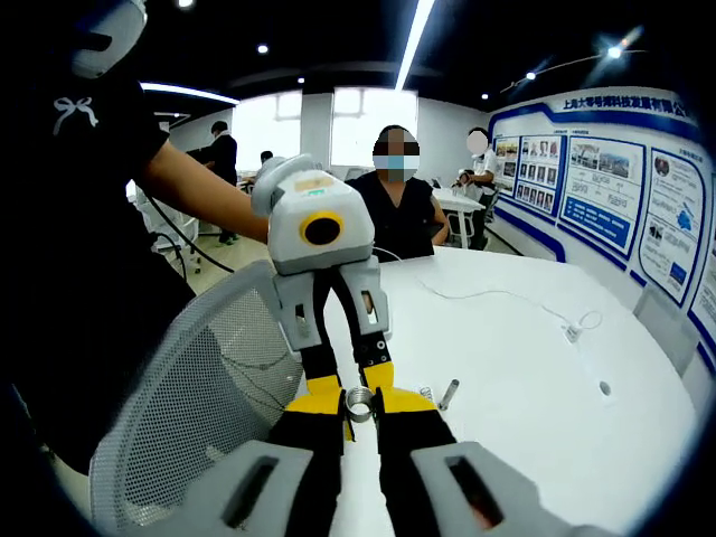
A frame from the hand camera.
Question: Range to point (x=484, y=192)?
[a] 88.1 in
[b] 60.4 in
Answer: [a] 88.1 in

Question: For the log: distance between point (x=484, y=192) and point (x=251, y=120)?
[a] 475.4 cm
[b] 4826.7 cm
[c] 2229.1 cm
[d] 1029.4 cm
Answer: [a] 475.4 cm

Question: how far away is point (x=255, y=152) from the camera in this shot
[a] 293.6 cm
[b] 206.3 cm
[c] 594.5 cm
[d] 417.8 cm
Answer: [d] 417.8 cm

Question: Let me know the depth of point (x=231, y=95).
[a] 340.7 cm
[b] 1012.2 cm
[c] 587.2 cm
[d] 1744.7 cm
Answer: [a] 340.7 cm

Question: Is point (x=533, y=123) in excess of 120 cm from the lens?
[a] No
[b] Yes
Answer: [b] Yes

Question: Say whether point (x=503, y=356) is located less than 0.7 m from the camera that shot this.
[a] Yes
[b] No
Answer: [a] Yes

